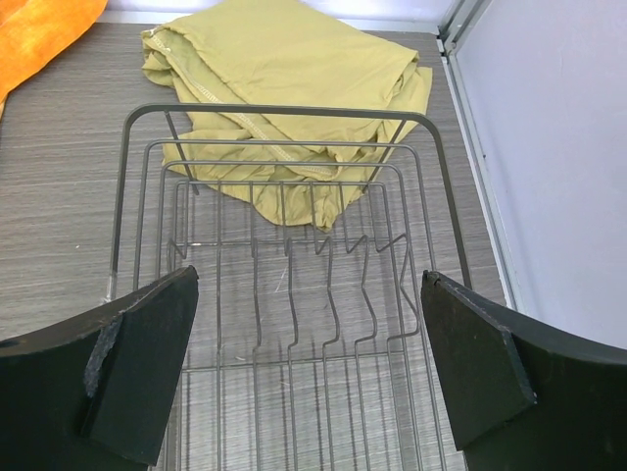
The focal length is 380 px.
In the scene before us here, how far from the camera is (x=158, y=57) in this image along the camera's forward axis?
390 millimetres

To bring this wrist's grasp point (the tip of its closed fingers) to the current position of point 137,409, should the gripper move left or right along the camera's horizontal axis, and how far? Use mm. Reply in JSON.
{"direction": "left", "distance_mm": 45}

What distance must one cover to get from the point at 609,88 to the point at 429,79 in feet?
0.57

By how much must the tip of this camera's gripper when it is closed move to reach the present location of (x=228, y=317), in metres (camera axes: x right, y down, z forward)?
(-0.077, 0.058, 0.205)

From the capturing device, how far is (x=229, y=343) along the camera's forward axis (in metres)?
0.35

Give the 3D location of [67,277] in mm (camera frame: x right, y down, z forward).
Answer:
(-224, 38, 343)

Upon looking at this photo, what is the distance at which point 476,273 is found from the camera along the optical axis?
16.12 inches

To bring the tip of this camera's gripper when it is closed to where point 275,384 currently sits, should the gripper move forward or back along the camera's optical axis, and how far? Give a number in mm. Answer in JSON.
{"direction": "forward", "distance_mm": 194}

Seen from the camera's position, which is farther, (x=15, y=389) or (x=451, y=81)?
(x=451, y=81)

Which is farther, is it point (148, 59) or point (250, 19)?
point (250, 19)

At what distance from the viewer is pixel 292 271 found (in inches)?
14.88

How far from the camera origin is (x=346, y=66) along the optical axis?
413mm

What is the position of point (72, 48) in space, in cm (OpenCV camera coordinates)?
(-26.6, -20.4, 41.6)

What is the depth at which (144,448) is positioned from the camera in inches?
4.17

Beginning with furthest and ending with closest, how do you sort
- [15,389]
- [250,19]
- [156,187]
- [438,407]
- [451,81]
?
[451,81] > [250,19] > [156,187] > [438,407] > [15,389]

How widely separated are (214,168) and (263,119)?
6.9 cm

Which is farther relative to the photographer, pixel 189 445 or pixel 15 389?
pixel 189 445

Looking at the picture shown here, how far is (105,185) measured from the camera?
0.37m

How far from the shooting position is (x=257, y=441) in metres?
0.32

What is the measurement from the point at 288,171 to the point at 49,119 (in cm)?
24.9

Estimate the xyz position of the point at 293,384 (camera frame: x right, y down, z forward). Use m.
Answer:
(-0.019, 0.134, 0.345)

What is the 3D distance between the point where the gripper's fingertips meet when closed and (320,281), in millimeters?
232

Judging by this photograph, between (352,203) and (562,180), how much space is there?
213mm

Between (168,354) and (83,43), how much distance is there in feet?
1.45

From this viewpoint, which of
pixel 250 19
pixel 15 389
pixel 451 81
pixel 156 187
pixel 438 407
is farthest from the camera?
pixel 451 81

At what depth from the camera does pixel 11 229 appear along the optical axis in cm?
34.8

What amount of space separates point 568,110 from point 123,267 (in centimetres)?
45.0
